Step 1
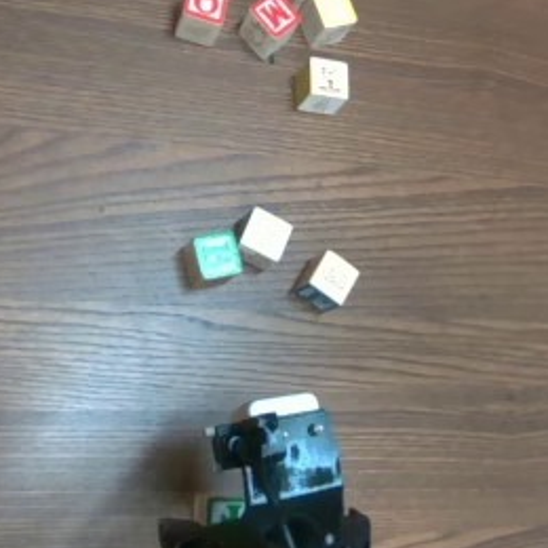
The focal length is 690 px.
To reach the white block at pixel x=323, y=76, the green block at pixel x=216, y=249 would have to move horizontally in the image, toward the right.
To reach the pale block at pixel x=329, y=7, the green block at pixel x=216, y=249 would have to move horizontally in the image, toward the right.
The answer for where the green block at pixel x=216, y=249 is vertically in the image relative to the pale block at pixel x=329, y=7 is down.
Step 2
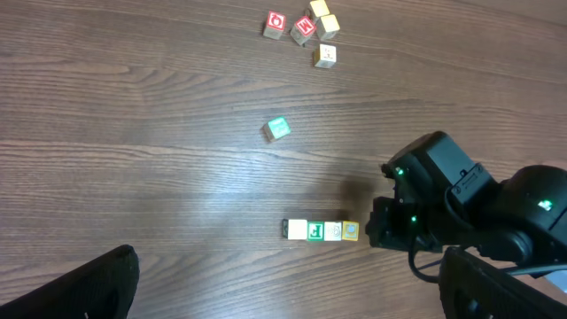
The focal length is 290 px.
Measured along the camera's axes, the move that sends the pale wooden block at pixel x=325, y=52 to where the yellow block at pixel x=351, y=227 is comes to 3.8 cm to the right, 29.9 cm down and 3.0 cm back.
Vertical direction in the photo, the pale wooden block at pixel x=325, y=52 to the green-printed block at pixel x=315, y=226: down.
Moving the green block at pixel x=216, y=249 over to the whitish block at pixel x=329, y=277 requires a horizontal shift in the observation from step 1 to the right.
